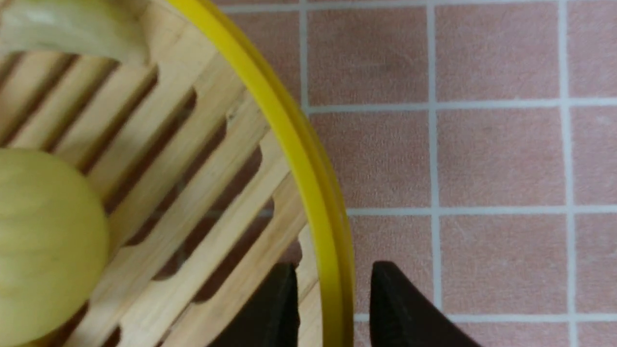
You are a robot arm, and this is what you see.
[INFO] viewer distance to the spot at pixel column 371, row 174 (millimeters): 156
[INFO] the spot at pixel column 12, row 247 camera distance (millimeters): 104
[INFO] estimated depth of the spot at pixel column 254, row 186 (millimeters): 135
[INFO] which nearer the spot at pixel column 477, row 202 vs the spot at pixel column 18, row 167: spot at pixel column 18, row 167
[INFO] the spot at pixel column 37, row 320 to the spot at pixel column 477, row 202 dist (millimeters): 136
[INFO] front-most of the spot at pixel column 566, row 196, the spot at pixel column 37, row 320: spot at pixel column 37, row 320
